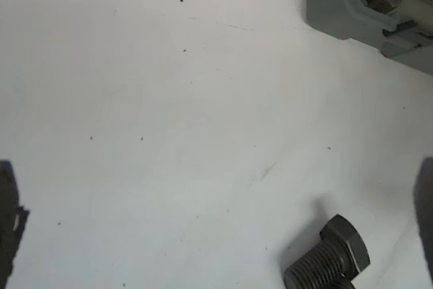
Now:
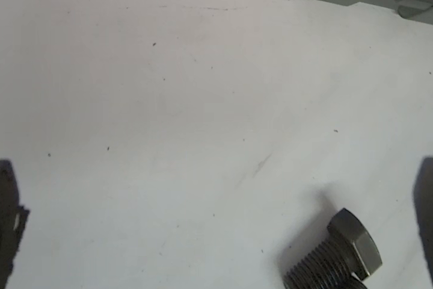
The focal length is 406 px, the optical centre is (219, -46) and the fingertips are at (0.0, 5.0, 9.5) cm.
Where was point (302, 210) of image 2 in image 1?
[300, 215]
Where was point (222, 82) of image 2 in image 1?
[239, 92]
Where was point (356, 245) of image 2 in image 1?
[350, 245]
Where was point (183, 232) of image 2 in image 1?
[201, 224]
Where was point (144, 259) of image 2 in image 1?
[166, 244]
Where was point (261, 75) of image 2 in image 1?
[271, 91]
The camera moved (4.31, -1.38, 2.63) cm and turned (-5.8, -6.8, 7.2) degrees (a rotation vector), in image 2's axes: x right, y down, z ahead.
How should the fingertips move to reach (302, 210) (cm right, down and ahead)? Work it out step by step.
Match in image 1: (300, 215)
Lens distortion: small
Without the rotation = (300, 215) rotated by (5.8, 6.8, -7.2) degrees = (375, 154)
Disparity in x = 375 - 302 = 73 px
Pixels from centre = 375 - 219 = 156 px
Depth = (focal length * move right - pixels from centre * move ahead) / disparity = (406 * 4.31 - 156 * 2.63) / 73 = (1749.86 - 410.28) / 73 = 1339.58 / 73 = 18.4 cm
Right of the camera: about 3.8 cm
Down from the camera: about 10.9 cm
Offset = (right, down, depth) - fingertips = (3.8, 10.9, 18.4) - (0.0, 5.0, 9.5) = (3.8, 5.9, 8.9) cm
If I closed now, would that point be between the fingertips? no
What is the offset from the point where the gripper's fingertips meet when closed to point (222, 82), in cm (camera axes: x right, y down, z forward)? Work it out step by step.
Match in image 1: (239, 92)
Lens distortion: small
Without the rotation = (239, 92) rotated by (5.8, 6.8, -7.2) degrees = (301, 43)
Disparity in x = 301 - 222 = 79 px
Pixels from centre = 301 - 219 = 82 px
Depth = (focal length * move right - pixels from centre * move ahead) / disparity = (406 * 4.31 - 82 * 2.63) / 79 = (1749.86 - 215.66) / 79 = 1534.2 / 79 = 19.4 cm
Right of the camera: about 0.2 cm
Down from the camera: about 5.7 cm
Offset = (right, down, depth) - fingertips = (0.2, 5.7, 19.4) - (0.0, 5.0, 9.5) = (0.2, 0.7, 9.9) cm
If I closed now, would that point be between the fingertips? no
